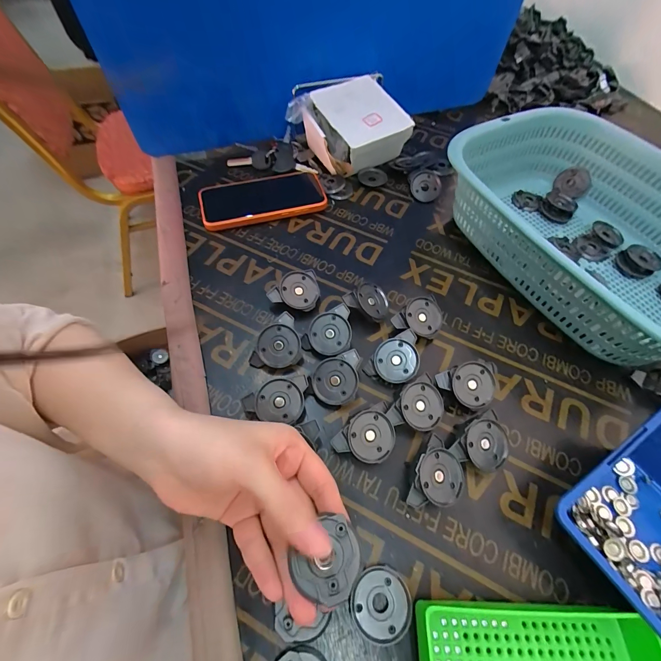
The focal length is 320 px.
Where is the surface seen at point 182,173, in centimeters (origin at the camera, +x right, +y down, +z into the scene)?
(-22.2, -23.6, 48.8)

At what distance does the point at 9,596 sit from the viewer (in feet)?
0.592

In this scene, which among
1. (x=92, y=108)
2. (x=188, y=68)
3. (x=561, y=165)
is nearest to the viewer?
(x=188, y=68)

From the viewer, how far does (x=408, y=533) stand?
0.852ft

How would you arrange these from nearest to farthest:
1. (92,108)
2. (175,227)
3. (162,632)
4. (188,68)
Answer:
(162,632), (188,68), (175,227), (92,108)

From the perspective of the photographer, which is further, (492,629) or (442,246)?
(442,246)

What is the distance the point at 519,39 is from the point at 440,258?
538mm

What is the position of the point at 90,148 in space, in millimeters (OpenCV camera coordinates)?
(-1164, -885, 1576)

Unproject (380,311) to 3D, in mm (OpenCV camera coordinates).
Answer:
(54, -21, 352)

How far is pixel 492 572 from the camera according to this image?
248mm

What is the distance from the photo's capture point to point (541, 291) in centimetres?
34.2

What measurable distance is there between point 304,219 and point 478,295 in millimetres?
245

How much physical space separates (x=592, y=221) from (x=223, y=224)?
49.2 centimetres

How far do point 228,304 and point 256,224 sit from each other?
128 millimetres

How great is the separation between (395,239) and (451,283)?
9.6cm

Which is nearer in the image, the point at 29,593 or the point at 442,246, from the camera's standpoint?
the point at 29,593

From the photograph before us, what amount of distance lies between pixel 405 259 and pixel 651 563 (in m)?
0.351

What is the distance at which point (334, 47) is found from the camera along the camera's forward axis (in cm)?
34.3

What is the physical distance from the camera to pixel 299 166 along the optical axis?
0.495 meters

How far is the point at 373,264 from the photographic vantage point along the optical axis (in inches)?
16.05

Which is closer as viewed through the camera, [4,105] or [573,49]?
[573,49]

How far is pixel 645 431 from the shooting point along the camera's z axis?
248mm

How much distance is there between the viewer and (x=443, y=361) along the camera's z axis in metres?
0.347
